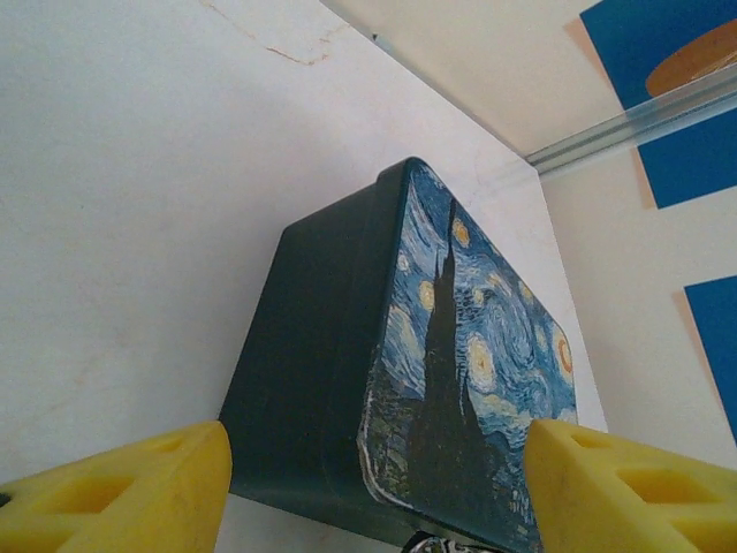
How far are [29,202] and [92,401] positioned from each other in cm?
6.4

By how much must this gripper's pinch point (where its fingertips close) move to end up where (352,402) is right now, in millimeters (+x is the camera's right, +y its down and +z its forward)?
(-6, -3, 19)

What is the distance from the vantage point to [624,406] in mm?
624

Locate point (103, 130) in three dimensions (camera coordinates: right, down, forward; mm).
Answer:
(-96, -51, 161)

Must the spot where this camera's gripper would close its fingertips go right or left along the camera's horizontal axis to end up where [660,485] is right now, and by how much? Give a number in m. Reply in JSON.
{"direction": "right", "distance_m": 0.044}

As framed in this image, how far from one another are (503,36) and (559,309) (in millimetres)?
316

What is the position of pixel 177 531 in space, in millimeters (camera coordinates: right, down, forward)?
(-31, 41, 72)

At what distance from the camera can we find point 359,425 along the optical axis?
0.349ft

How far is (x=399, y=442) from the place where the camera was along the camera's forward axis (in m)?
0.113

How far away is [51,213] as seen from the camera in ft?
0.462

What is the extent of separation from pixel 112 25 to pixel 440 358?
0.178 m

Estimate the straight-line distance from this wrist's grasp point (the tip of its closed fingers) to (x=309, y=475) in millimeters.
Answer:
32

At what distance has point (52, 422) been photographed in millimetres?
126

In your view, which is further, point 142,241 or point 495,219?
point 495,219

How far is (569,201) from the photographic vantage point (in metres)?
0.690

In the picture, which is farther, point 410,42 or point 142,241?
point 410,42

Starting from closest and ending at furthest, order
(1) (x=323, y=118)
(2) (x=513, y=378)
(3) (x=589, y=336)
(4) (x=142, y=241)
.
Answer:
(4) (x=142, y=241)
(2) (x=513, y=378)
(1) (x=323, y=118)
(3) (x=589, y=336)

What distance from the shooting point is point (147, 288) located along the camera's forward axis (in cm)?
15.9

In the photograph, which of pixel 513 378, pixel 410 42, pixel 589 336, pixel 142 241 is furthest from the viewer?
pixel 589 336

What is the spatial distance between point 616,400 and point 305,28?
618mm

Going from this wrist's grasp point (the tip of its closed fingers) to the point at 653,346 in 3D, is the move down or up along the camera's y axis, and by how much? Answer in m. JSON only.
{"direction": "down", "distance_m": 0.064}

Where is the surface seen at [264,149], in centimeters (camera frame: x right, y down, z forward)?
(-5.2, -6.2, 22.4)

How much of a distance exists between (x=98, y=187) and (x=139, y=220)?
0.056ft

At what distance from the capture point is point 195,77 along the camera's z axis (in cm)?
20.1

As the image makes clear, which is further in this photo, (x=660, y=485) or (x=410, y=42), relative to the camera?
(x=410, y=42)

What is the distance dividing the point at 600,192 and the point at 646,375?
26.5cm

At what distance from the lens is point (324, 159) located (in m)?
0.260
